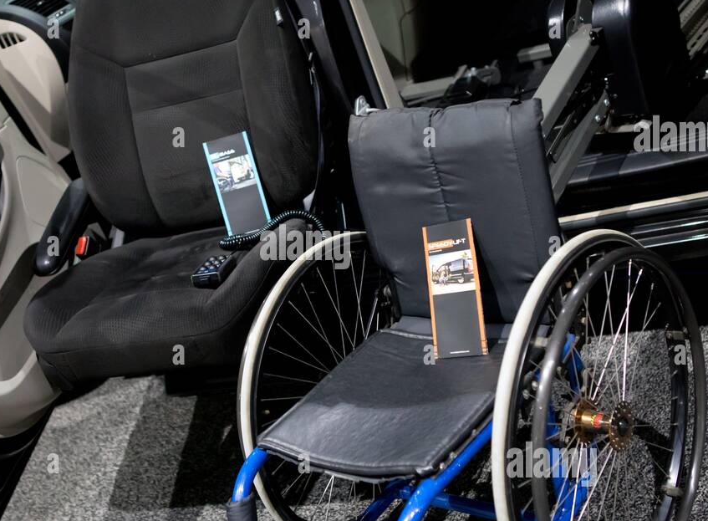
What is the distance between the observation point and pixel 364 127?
201 cm

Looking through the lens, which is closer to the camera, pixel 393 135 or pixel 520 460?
pixel 520 460

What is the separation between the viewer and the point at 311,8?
8.03 feet

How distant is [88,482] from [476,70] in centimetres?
180

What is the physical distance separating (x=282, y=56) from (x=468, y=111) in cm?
75

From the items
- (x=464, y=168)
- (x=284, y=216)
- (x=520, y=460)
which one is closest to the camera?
(x=520, y=460)

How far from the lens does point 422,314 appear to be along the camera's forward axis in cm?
210

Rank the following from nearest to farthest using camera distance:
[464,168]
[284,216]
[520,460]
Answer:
[520,460] < [464,168] < [284,216]

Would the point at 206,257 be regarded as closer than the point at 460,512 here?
No

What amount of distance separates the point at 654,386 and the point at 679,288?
555 mm

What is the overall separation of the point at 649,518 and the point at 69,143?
82.8 inches

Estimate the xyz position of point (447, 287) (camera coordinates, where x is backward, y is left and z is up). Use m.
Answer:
(-1.95, -0.19, -0.06)

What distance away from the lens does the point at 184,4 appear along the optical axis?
2.57 meters

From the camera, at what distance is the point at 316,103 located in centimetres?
252

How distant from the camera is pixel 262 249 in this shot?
2.29 m

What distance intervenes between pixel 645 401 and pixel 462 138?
0.90 meters

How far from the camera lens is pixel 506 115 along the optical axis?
1.81 metres

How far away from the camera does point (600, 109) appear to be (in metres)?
2.40

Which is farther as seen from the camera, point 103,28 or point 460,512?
point 103,28

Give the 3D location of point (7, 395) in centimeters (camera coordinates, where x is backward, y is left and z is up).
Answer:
(-245, 92, -36)

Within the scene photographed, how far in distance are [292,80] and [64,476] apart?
1.39m

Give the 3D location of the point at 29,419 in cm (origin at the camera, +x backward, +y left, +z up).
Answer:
(-255, 90, -44)

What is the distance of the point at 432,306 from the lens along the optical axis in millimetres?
1970
